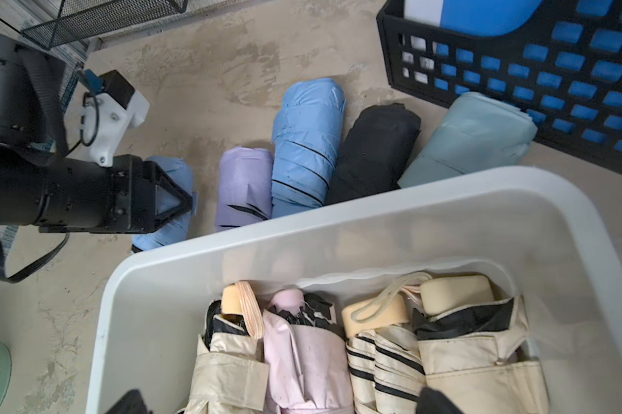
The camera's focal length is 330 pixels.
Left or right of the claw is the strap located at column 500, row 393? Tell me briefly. Should be right.
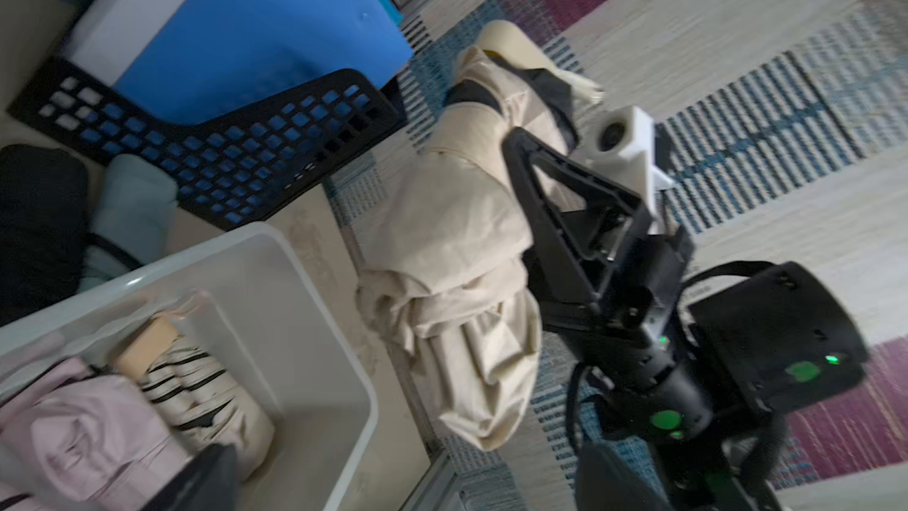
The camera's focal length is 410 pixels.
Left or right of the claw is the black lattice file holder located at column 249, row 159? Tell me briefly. Should be left.
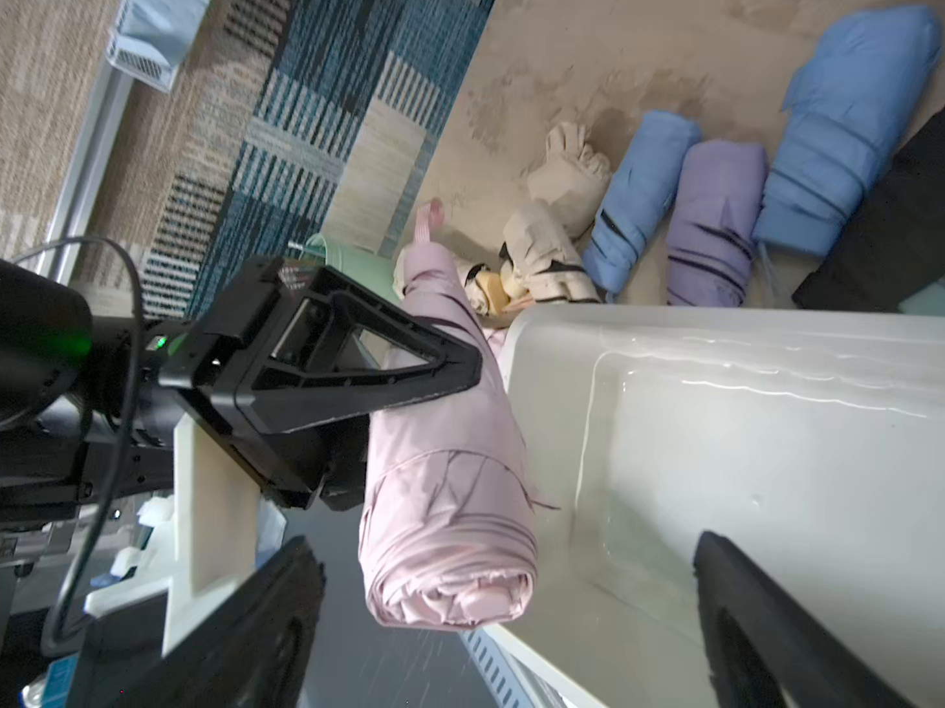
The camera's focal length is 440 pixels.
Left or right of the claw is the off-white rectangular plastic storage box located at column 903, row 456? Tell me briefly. Should be right.
